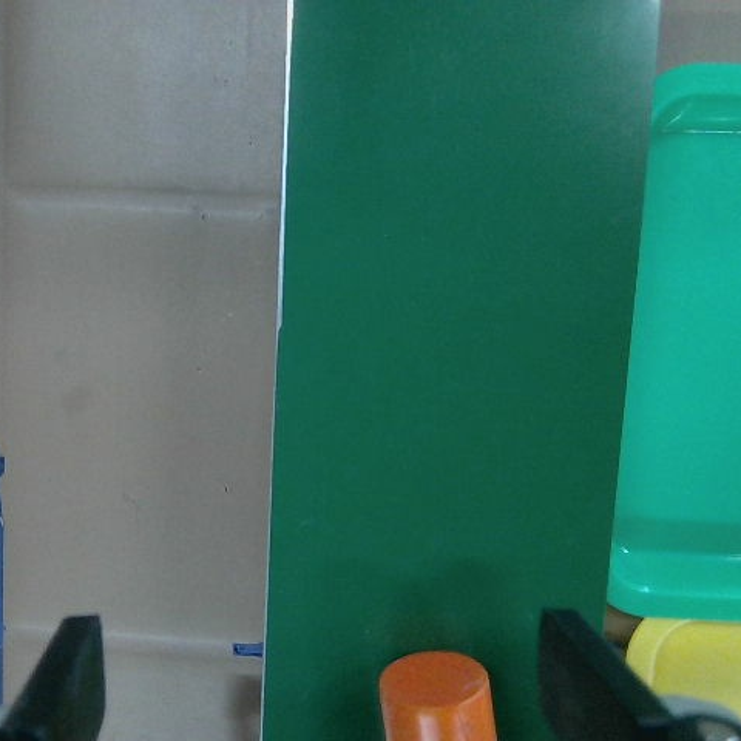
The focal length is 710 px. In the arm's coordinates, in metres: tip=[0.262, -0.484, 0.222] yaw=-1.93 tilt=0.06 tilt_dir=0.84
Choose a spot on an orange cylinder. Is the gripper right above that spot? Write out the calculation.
Orange cylinder: at (434, 690)
Spot straight below the gripper: (312, 479)
Gap right in the picture ≈ 0.048 m
Gap up in the picture ≈ -0.082 m
Picture right, in the arm's axes = (cos(yaw), sin(yaw)) = (cos(-1.93), sin(-1.93)) = (-0.352, -0.936)
Picture up, in the arm's axes = (-sin(yaw), cos(yaw)) = (0.936, -0.352)
Move = gap right × picture right + gap up × picture up = 0.048 × (-0.352, -0.936) + (-0.082) × (0.936, -0.352) = (-0.094, -0.016) m
Goal = tip + move = (0.262, -0.484) + (-0.094, -0.016) = (0.168, -0.500) m
Distance to move = √((-0.094)² + (-0.016)²) = 0.095 m
Lined up (within 0.02 m)? 0.095 ≥ 0.02, so no
